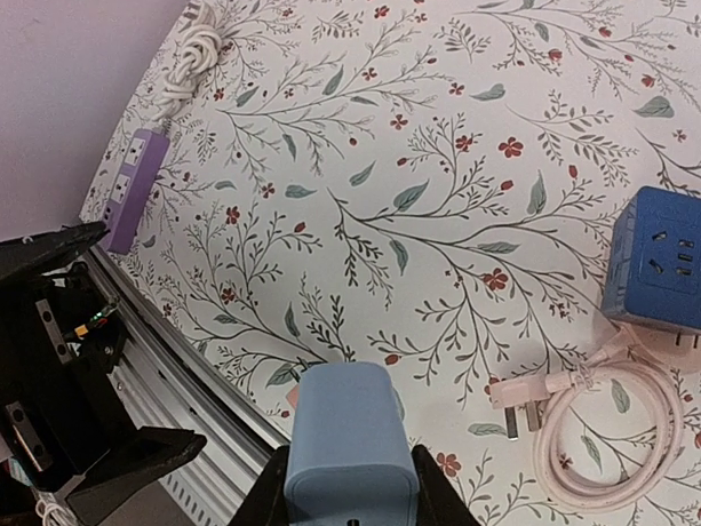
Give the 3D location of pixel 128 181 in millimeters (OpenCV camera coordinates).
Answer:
(-270, -100, 417)

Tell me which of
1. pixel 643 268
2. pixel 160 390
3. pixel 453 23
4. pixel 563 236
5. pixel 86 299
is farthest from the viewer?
pixel 86 299

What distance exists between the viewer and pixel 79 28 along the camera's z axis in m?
0.42

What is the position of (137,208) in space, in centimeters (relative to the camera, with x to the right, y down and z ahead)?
(-26.2, -6.7, 43.1)

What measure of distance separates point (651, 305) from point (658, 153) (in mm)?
148

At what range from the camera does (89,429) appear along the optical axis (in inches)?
6.36

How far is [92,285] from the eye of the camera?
454mm

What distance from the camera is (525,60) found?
26.0 cm

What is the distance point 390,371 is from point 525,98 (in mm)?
226

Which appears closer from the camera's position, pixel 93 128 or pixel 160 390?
pixel 160 390

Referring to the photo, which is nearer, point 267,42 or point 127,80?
point 267,42

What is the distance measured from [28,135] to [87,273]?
9.80 inches

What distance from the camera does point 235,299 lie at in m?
0.35

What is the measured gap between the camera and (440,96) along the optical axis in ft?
0.94

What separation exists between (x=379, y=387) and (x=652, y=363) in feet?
0.70

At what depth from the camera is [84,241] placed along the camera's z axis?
133 mm

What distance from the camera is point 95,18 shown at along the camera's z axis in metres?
0.43
